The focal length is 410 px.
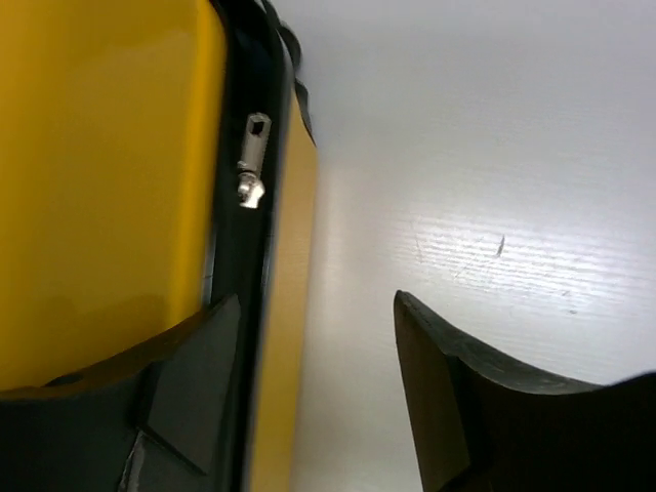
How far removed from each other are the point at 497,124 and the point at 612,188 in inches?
3.50

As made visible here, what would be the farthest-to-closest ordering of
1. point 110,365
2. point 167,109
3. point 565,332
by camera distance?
1. point 565,332
2. point 167,109
3. point 110,365

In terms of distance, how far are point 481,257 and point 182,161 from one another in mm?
223

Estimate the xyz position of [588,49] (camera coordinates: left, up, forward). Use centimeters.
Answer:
(-19.0, 14.6, 29.4)

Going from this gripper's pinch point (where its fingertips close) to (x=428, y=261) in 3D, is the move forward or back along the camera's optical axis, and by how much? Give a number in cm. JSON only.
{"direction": "forward", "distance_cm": 14.1}

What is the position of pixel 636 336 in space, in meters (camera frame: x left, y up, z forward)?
(-0.194, -0.056, 0.254)

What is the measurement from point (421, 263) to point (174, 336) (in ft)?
0.710

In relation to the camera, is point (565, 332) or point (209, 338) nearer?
point (209, 338)

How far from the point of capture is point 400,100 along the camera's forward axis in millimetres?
318

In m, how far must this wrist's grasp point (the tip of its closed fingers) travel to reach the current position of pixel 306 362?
0.159

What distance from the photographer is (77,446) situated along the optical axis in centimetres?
5.7

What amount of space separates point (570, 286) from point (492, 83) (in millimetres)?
159

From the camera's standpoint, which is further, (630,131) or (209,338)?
(630,131)

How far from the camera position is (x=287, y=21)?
0.359 m

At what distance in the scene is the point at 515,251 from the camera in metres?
0.279

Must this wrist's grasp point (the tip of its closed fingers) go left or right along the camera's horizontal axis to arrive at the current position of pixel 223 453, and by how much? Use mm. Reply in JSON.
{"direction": "left", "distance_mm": 35}

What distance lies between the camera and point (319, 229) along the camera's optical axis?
1.028 feet

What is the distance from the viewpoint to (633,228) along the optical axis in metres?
0.266

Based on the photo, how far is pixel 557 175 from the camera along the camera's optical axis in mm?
283

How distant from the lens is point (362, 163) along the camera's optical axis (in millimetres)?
315

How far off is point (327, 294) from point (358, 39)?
21.5cm

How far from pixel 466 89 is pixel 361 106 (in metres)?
0.082

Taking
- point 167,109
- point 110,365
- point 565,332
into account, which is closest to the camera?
point 110,365

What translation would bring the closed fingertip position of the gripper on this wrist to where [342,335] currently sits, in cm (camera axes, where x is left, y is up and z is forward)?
(-1.4, -4.3, 14.4)

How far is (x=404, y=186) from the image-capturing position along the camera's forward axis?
0.304 m

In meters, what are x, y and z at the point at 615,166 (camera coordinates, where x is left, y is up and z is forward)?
(-0.197, 0.057, 0.276)

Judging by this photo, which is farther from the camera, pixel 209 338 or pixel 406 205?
pixel 406 205
